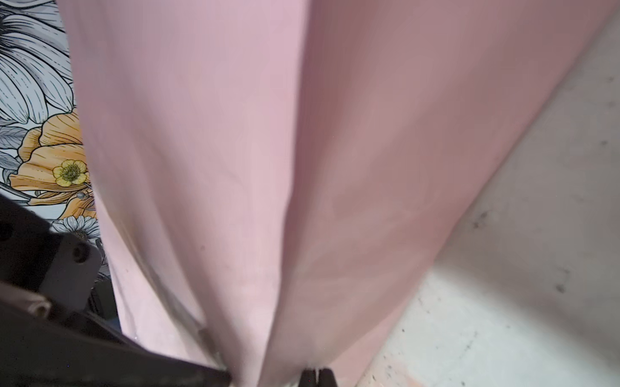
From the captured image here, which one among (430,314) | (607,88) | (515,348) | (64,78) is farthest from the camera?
(64,78)

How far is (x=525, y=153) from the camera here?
0.081 metres

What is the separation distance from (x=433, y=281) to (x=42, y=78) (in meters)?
0.719

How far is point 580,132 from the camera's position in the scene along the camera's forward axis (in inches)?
2.84

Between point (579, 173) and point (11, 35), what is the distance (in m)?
0.734

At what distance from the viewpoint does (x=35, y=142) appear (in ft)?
1.896

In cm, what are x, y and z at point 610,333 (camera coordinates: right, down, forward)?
(8.1, 3.5, 7.2)

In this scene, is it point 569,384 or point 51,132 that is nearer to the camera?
point 569,384

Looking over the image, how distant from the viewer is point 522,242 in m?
0.084

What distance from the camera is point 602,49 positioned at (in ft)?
0.223

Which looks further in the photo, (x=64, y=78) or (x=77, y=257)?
(x=64, y=78)

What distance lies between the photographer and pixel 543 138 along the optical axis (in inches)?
3.05

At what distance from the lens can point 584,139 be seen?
0.236 ft

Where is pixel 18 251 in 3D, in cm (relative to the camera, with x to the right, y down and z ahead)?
(-11.0, 2.1, 10.9)

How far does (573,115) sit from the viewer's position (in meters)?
0.073

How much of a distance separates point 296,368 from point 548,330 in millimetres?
78

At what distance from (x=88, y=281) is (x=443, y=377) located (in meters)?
0.155

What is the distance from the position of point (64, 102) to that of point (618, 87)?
759 mm

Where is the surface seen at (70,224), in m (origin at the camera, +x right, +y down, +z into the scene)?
(-0.562, 0.071, 0.682)

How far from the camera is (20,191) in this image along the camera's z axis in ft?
1.953

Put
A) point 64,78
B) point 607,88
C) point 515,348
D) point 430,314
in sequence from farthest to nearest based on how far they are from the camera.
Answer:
point 64,78, point 430,314, point 515,348, point 607,88
